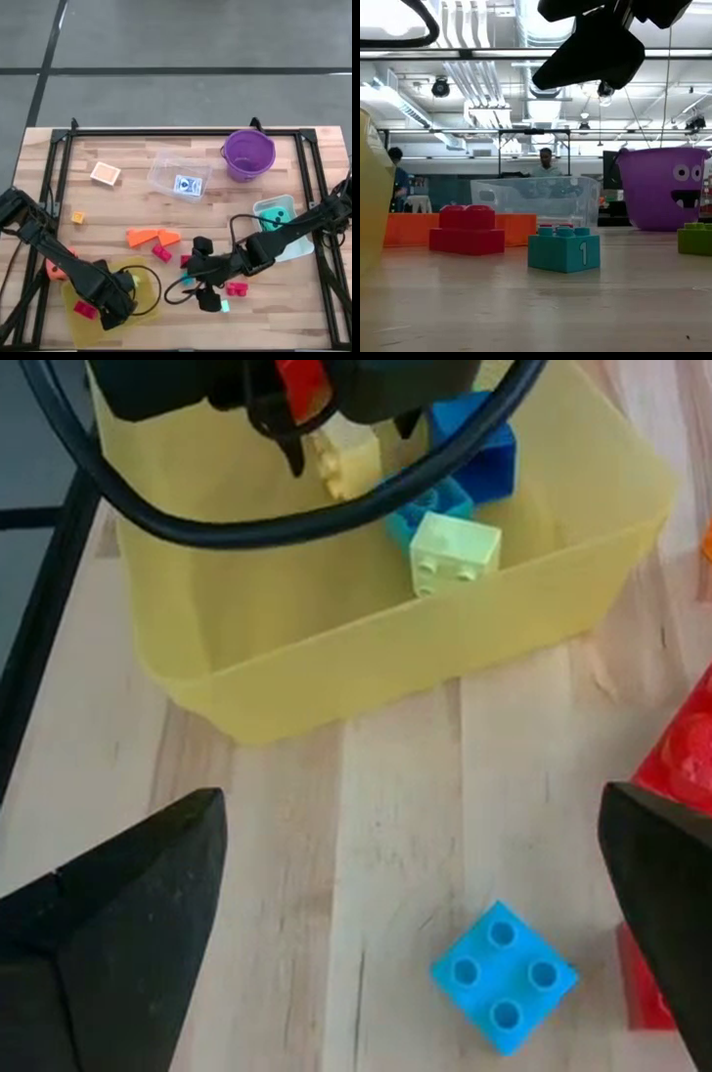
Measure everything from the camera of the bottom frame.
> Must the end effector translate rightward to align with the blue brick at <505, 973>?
Yep
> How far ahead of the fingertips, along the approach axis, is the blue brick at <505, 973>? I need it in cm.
Approx. 5.5 cm.
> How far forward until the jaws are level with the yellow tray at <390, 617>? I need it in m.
Estimated 0.112 m.
